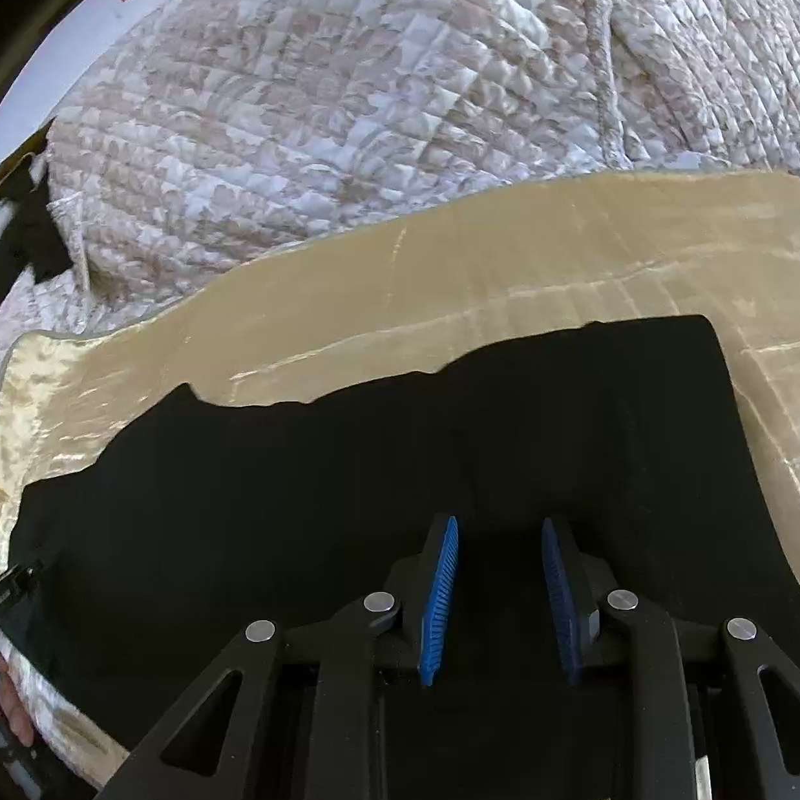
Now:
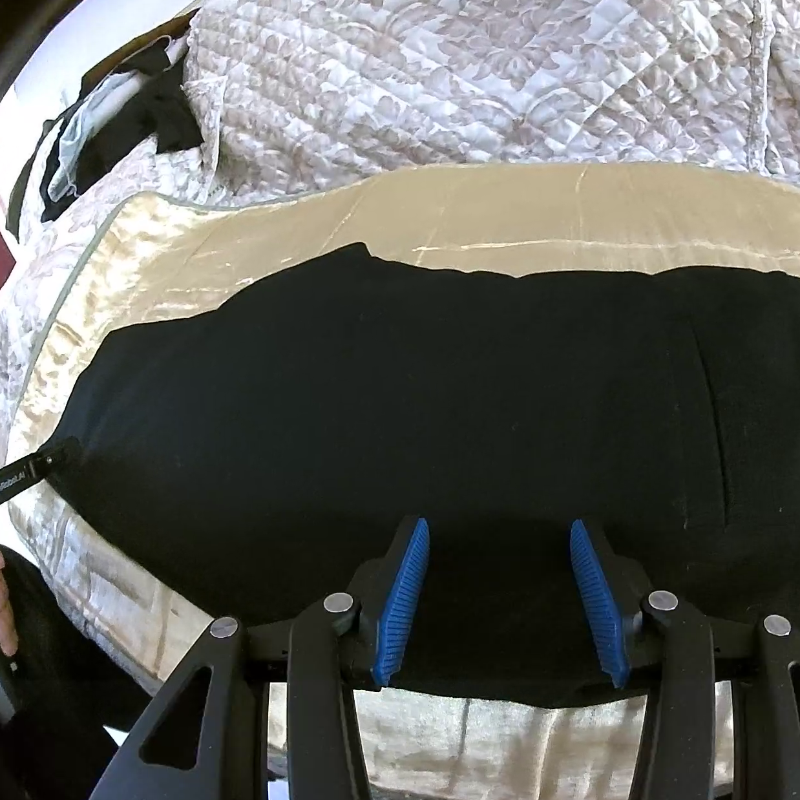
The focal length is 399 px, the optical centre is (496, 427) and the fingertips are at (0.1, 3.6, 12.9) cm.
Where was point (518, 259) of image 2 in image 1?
[317, 373]
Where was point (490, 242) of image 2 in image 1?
[295, 354]
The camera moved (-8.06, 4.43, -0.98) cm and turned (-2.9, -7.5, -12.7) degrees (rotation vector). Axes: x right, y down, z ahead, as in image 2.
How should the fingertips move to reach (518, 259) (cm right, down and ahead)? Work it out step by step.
Match in image 1: (317, 373)
Lens distortion: too large to triangulate
Depth ≈ 23.5 cm
Right of the camera ≈ 1.4 cm
Down from the camera ≈ -10.6 cm
Offset = (right, down, depth) − fingertips = (1.4, -10.6, 23.5) − (0.1, 3.6, 12.9) = (1.3, -14.2, 10.6) cm
Between the fingers? no
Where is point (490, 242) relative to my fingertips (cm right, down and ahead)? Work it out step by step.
Match in image 1: (295, 354)
Lens distortion: too large to triangulate
Depth ≈ 25.2 cm
Right of the camera ≈ -0.4 cm
Down from the camera ≈ -12.7 cm
Offset = (right, down, depth) − fingertips = (-0.4, -12.7, 25.2) − (0.1, 3.6, 12.9) = (-0.5, -16.3, 12.3) cm
Between the fingers? no
